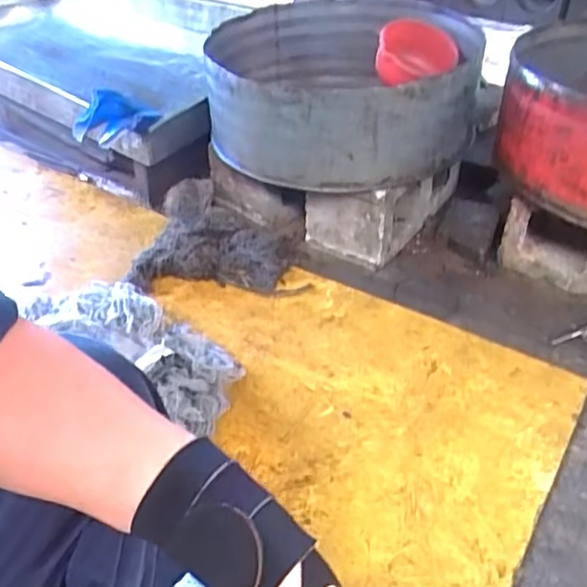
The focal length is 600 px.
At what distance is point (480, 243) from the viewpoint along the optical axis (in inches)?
46.15

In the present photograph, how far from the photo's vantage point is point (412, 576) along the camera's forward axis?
2.484 ft

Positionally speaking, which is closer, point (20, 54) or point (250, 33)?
point (250, 33)

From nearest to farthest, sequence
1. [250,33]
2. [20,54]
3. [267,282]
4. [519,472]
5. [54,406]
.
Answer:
[54,406] < [519,472] < [267,282] < [250,33] < [20,54]

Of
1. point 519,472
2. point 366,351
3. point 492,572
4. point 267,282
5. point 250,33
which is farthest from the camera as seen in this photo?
point 250,33

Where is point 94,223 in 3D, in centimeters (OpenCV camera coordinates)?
(-46.1, -16.2, 138.4)

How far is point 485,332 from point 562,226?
29.5 centimetres

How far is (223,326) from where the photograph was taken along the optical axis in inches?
43.81

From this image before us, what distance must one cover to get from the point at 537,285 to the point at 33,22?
218.3 centimetres

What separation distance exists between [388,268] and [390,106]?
34.7 cm

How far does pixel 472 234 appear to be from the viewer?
3.959ft

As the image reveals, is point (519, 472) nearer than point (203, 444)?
No

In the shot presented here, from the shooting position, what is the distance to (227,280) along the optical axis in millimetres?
1194

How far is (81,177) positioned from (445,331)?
3.314 feet

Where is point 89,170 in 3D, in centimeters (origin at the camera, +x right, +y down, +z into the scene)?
(-53.2, -32.0, 155.5)

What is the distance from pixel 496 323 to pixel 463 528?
409 millimetres

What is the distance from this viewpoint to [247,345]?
3.509 ft

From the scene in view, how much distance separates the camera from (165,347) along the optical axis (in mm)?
913

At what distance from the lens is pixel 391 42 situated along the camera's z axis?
1.290 meters

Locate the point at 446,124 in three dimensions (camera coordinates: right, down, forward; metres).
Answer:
(0.268, -0.297, 1.064)

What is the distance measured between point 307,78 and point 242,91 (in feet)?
1.603

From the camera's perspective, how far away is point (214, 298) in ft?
3.853

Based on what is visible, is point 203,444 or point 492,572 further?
point 492,572
